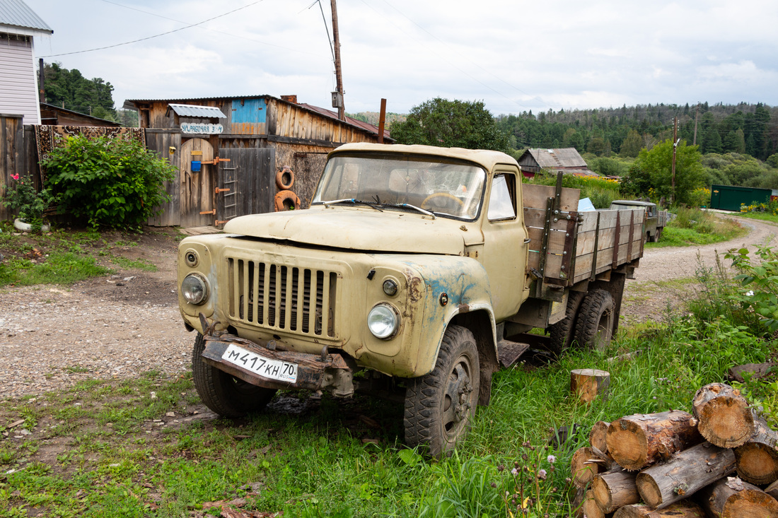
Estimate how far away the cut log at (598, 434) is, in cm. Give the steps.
Endpoints: (604, 421), (600, 450)
Physical span ≈ 16.7 cm
Span in the image = √((604 − 600)² + (450 − 421)²) = 29 px
Focal length ≈ 580 px
Distance from the camera = focal length × physical span / span in the image = 580 × 16.7 / 29 = 334.0 cm
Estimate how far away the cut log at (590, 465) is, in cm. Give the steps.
Endpoints: (573, 483), (603, 461)
Physical span ≈ 20.7 cm
Span in the image = √((603 − 573)² + (483 − 461)²) = 37 px
Distance from the camera = focal length × physical span / span in the image = 580 × 20.7 / 37 = 324.5 cm
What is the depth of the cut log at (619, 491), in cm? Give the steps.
Endpoints: (593, 491), (638, 491)
Physical span ≈ 22.9 cm
Span in the image = 638 − 593 = 45 px
Distance from the camera = focal length × physical span / span in the image = 580 × 22.9 / 45 = 295.2 cm
